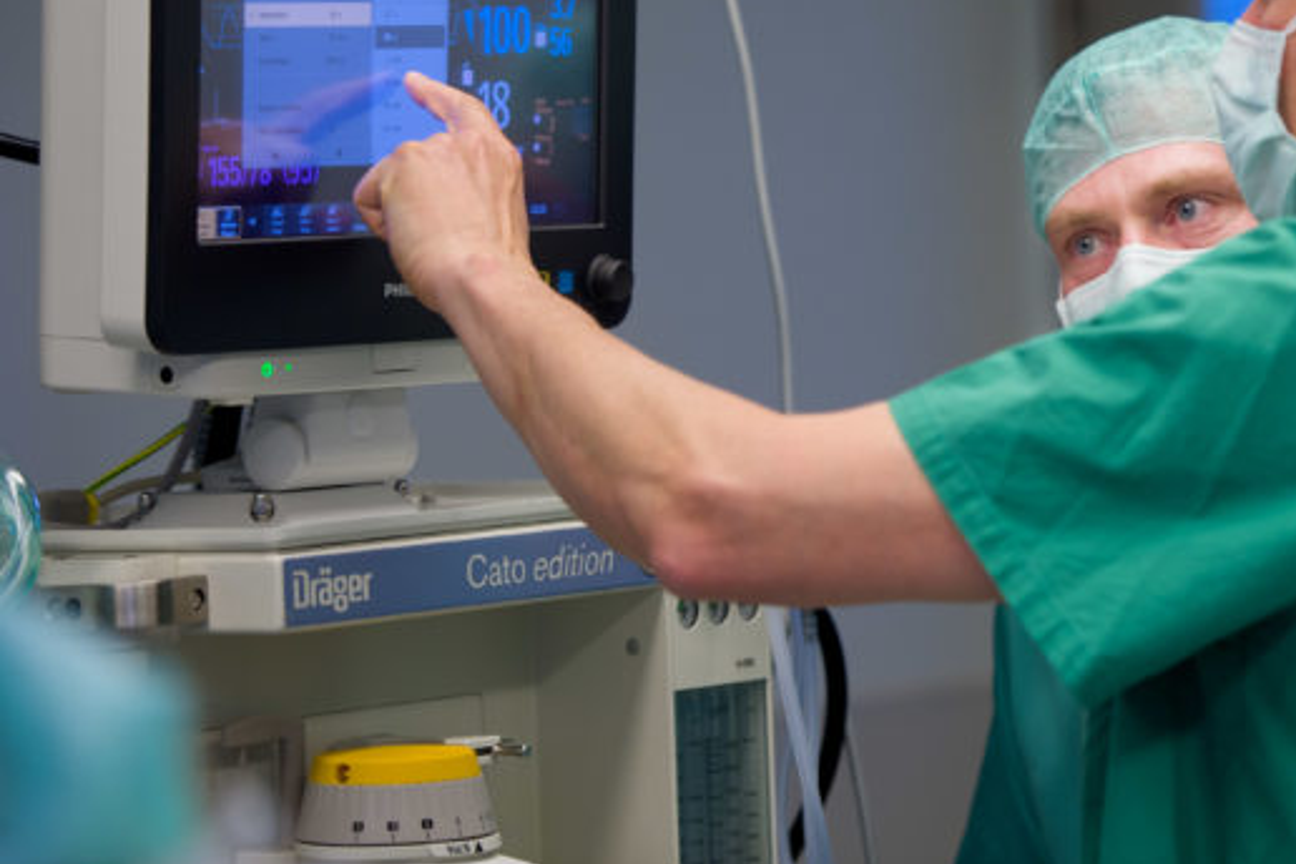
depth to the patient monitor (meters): 2.35
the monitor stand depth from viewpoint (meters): 2.37
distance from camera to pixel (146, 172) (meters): 2.29
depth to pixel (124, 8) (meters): 2.29
